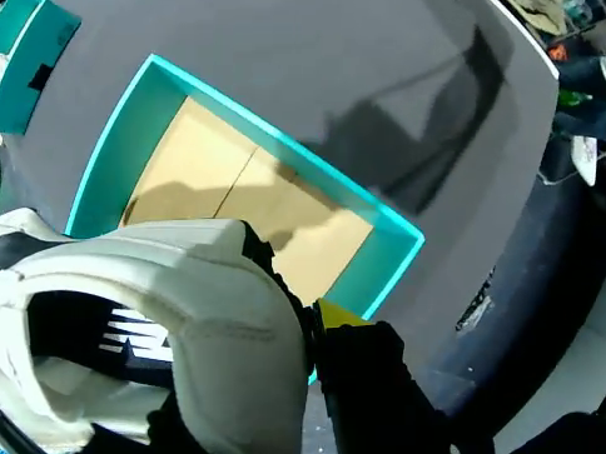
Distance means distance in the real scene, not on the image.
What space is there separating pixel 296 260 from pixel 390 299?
17.8 cm

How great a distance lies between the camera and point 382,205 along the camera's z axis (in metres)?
0.257

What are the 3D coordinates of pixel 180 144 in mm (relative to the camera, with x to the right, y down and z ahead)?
(-188, -123, 361)

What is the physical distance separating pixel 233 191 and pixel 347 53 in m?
0.285

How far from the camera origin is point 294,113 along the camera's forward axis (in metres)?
0.367

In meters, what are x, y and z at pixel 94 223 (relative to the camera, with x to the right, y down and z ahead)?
(-0.305, 0.002, 0.301)

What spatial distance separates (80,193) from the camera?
9.41 inches

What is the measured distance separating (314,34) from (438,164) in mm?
298

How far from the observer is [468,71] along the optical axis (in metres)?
0.363

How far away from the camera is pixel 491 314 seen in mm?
1352

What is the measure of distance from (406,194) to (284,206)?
0.193 m

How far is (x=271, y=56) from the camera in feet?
1.141

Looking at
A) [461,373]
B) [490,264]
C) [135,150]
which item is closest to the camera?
[135,150]

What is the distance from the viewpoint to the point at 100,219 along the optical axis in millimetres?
314

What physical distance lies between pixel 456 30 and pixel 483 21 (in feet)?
0.370

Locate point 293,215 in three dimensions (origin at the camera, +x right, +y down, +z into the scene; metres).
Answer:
(-0.014, -0.017, 0.390)

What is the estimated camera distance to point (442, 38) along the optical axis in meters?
0.350

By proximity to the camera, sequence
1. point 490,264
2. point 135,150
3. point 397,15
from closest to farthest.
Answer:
point 135,150 → point 397,15 → point 490,264

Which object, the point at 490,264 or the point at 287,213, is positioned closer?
the point at 287,213

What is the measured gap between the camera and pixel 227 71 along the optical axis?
0.348m

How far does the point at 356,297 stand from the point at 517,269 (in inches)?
66.35

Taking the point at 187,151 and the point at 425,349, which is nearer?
the point at 187,151
